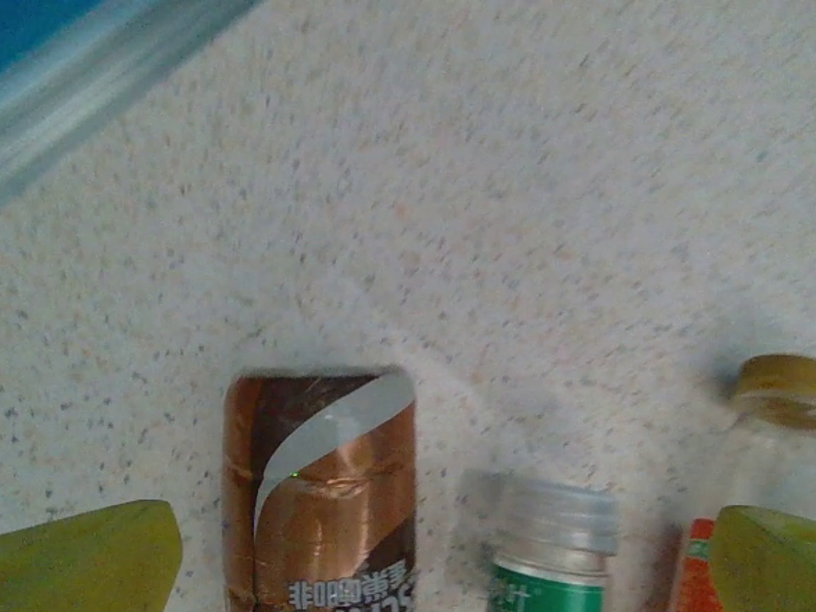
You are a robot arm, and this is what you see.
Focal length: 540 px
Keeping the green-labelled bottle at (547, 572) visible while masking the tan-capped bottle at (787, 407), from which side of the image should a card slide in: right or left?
right
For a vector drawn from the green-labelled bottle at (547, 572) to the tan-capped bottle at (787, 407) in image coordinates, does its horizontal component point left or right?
right
